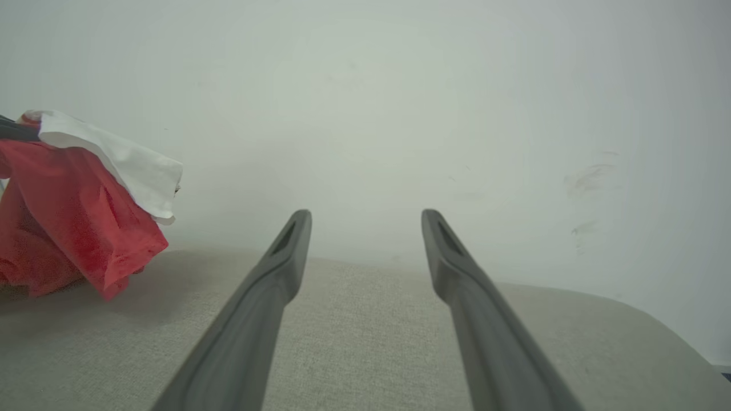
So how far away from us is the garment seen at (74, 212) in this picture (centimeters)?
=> 24.8 centimeters
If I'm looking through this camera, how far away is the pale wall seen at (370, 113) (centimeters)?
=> 50.9 centimeters
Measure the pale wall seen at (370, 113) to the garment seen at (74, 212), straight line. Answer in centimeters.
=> 42.1 centimeters
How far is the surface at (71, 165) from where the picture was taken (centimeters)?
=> 23.9 centimeters
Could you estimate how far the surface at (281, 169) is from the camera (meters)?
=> 0.570 meters
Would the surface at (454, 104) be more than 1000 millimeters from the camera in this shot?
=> no
